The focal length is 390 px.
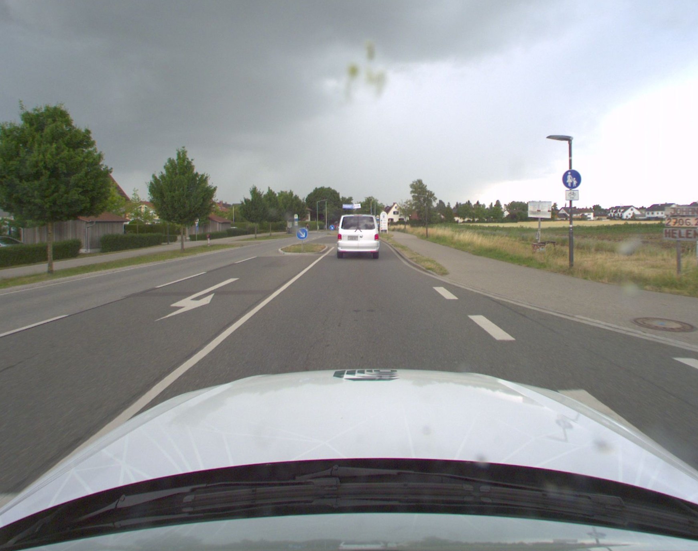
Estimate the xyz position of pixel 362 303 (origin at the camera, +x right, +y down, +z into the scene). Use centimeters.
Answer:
(27, 50, 748)

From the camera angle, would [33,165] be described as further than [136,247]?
No

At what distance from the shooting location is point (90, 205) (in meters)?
17.4

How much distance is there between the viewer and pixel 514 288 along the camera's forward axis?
912cm

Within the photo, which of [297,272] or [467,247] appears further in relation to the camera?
[467,247]

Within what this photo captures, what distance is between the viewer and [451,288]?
933cm

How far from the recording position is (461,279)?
10.6 metres

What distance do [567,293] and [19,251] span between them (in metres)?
26.7

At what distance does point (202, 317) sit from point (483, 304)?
5.04m

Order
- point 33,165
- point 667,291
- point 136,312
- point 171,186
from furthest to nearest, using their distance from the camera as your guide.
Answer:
point 171,186
point 33,165
point 667,291
point 136,312

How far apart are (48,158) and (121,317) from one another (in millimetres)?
12408

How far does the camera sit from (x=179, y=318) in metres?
6.65

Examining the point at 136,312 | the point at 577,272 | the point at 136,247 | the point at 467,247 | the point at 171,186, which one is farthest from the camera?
the point at 136,247

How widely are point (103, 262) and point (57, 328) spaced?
19.7 m

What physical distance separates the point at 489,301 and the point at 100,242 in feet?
98.8

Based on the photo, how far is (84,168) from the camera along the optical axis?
15.7 meters

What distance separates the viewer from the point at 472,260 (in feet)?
51.4

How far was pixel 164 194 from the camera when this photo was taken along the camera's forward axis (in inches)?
1059

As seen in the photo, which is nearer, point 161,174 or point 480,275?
point 480,275

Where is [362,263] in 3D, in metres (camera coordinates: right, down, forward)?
(0.60, -0.55, 16.16)

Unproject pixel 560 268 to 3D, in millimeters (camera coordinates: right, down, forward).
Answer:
(6595, -254, 11997)

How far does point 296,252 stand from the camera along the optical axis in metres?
19.6

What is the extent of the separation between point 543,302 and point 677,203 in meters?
4.55
